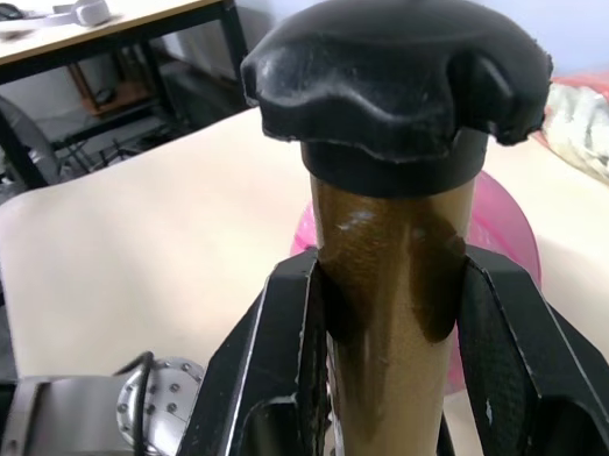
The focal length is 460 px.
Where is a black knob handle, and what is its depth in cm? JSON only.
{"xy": [399, 77], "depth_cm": 5.8}
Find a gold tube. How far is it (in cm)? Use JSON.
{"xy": [391, 255], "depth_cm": 7.4}
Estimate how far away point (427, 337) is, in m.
0.087
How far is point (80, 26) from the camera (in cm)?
134.5
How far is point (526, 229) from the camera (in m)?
0.279
